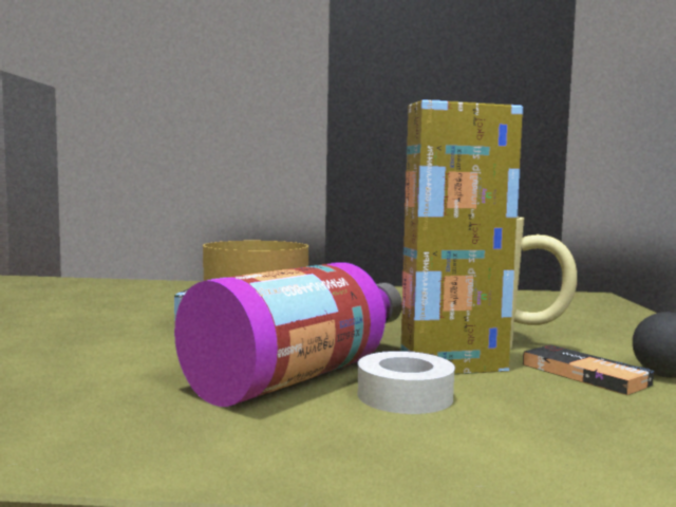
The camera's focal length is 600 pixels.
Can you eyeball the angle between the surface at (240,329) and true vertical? 0°.
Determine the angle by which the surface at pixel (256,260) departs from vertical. 0°.
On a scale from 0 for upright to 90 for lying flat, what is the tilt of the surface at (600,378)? 1°.
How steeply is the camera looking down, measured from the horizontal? 6°.
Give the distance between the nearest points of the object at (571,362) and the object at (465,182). 17 millimeters.
